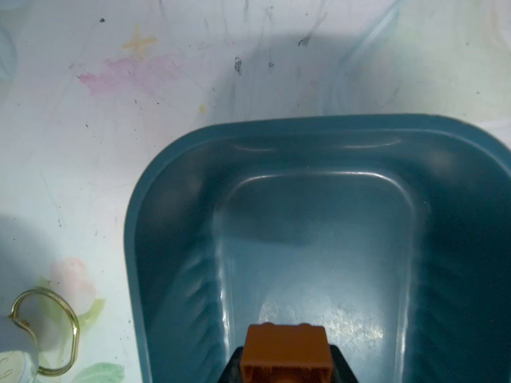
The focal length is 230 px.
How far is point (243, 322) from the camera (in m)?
0.170
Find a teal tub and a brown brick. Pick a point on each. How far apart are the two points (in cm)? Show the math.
Teal tub: at (320, 248), depth ≈ 15.4 cm
Brown brick: at (287, 357), depth ≈ 7.6 cm
Offset in the image plane ≈ 3.4 cm
Depth offset = 15.4 − 7.6 = 7.8 cm
Distance = √(offset in the image plane² + depth offset²) = √(3.4² + 7.8²) = 8.5 cm
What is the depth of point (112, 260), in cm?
17.6
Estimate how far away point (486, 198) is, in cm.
9.2
